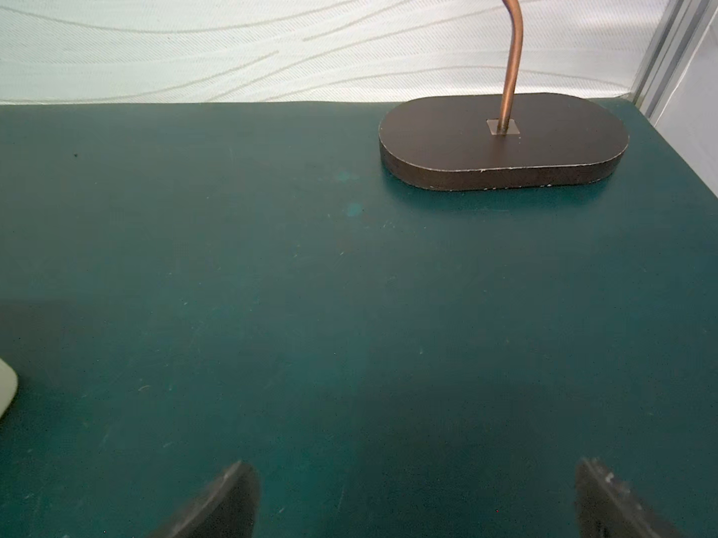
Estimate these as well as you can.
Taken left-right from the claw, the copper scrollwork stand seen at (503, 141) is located 86 mm right.
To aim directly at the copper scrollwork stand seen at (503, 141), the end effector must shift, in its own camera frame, up.
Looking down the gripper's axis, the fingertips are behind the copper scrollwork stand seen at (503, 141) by 263 mm.
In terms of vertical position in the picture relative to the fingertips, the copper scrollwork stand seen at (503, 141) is further up.
